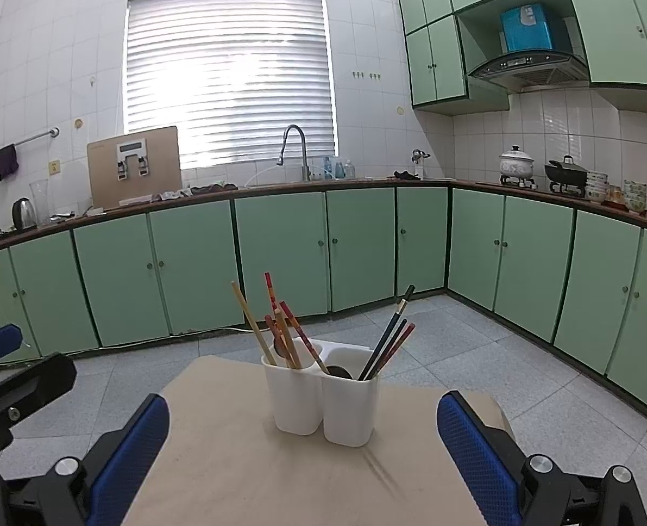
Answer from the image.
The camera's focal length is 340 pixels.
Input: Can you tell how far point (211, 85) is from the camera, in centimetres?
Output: 191.2cm
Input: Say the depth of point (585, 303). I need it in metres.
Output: 1.194m
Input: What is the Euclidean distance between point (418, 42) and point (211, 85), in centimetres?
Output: 158.0cm
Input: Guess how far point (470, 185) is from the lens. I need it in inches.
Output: 74.0in
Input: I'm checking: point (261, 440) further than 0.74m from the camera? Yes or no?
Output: no
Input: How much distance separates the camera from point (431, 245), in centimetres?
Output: 212.0cm
